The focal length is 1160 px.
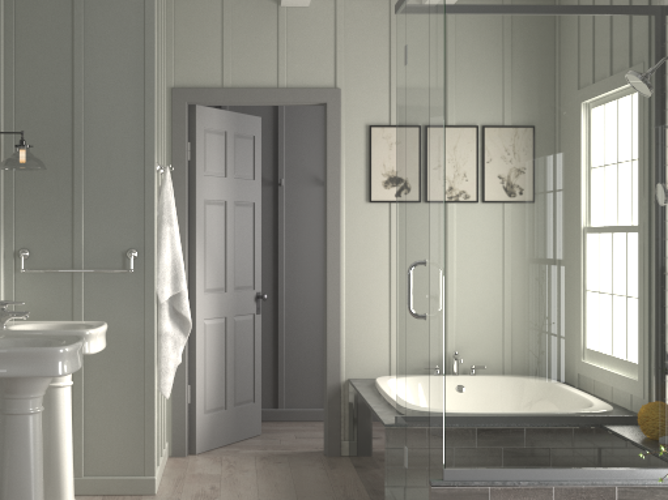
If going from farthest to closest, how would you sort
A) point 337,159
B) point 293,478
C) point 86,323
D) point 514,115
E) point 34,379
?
point 337,159, point 293,478, point 86,323, point 34,379, point 514,115

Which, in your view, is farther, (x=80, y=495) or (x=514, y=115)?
(x=80, y=495)

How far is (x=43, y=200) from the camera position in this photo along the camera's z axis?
18.9ft

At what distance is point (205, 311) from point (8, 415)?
2.67 metres

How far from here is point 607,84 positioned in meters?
4.09

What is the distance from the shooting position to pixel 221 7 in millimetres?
6839

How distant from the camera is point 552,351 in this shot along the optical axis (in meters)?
4.09

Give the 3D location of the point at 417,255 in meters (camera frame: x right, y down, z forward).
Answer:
(0.33, 0.02, 4.64)

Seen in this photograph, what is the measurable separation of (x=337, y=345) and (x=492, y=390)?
113 inches

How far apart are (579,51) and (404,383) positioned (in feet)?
5.43

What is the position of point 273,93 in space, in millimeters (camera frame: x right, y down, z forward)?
(-359, -932, 6846)

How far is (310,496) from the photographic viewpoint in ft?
19.1

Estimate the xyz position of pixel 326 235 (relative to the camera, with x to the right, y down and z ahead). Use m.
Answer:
(-0.05, -0.09, 6.92)

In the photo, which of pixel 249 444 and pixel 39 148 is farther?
pixel 249 444

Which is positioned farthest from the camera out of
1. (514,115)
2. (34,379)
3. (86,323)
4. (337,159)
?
(337,159)

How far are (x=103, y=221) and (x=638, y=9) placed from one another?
287cm

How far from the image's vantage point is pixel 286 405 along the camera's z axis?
8208mm

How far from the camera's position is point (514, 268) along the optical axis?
407 centimetres

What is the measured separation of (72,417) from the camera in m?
5.78

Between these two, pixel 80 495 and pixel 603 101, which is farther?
pixel 80 495

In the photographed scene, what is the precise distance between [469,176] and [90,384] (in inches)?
102

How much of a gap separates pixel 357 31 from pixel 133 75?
166 cm

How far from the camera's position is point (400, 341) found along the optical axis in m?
5.12
